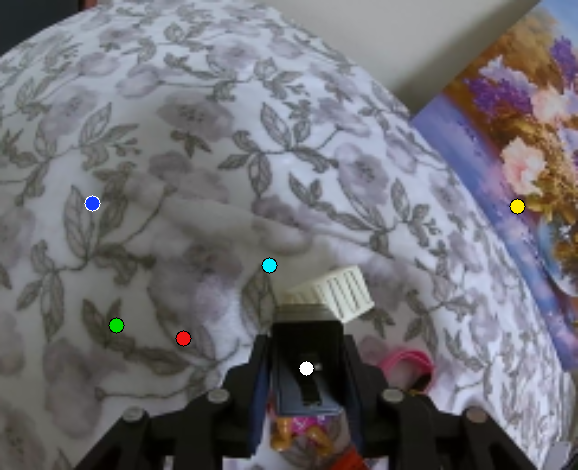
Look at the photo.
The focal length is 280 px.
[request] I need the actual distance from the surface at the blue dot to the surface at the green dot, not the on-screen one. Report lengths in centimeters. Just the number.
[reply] 9.0
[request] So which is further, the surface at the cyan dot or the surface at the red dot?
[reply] surface at the cyan dot
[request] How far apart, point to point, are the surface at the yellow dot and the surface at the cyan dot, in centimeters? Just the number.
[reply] 36.2
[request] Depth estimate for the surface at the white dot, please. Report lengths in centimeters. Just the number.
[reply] 10.0
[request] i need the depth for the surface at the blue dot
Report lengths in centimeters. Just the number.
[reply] 16.8
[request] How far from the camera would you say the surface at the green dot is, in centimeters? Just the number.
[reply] 14.5
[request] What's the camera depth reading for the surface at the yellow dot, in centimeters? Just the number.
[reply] 30.7
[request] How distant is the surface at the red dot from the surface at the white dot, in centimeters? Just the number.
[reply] 9.3
